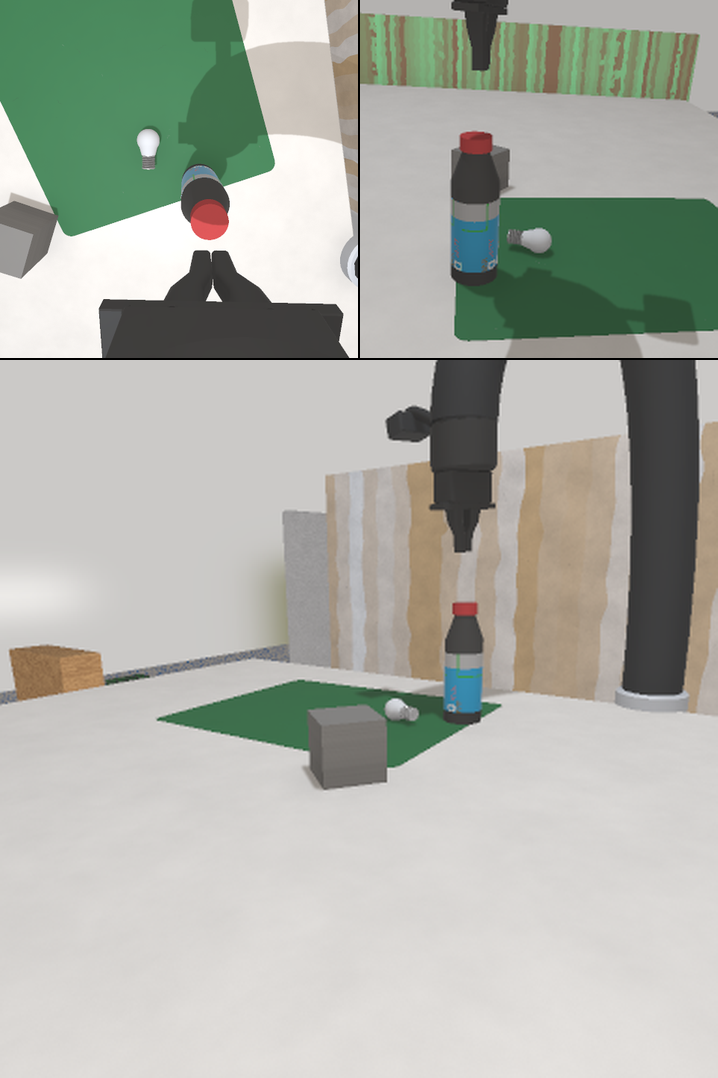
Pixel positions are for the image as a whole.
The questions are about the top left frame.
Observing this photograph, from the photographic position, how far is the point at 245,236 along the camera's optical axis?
1.179 feet

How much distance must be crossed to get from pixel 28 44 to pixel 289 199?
379mm

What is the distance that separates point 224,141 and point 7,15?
0.956 feet

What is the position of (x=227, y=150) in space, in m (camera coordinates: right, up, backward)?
(0.063, 0.037, -0.334)

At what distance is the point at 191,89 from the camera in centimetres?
31.9

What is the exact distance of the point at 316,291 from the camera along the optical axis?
1.233ft

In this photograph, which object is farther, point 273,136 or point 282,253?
point 282,253

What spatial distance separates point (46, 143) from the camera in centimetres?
33.7

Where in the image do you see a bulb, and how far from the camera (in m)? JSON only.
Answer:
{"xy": [148, 147], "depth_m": 0.310}

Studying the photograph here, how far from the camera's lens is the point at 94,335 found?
1.309 feet

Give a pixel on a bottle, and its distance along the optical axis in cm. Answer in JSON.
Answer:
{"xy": [204, 198], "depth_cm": 21.8}

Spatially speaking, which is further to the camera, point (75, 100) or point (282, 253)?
point (282, 253)

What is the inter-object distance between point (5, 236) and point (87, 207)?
0.307 ft

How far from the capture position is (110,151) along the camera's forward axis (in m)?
0.34

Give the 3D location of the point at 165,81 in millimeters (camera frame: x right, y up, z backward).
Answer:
(-16, 120, -317)

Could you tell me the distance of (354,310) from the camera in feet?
1.25

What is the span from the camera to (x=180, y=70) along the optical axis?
314 millimetres

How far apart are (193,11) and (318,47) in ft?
0.51

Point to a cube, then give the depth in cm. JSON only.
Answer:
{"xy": [13, 239], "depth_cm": 30.2}

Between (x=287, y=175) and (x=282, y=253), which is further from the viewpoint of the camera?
(x=282, y=253)
